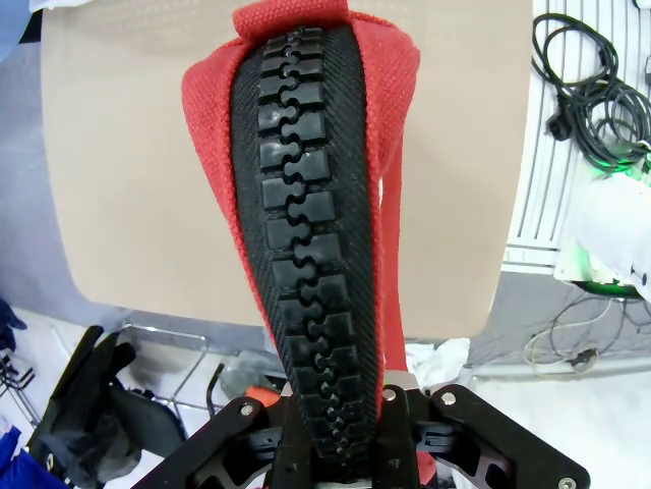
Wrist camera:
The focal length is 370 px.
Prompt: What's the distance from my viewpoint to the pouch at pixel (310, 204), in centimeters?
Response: I'd estimate 6.3 centimeters.

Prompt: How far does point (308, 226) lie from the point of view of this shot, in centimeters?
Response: Around 6.4 centimeters.

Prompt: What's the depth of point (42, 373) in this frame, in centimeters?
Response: Roughly 212.9 centimeters from the viewpoint.

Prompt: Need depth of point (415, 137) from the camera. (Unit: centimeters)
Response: Point (415, 137) sits about 35.1 centimeters away.

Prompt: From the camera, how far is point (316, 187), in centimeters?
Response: Around 6.4 centimeters.

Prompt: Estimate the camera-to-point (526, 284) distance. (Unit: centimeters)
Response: Around 132.3 centimeters.

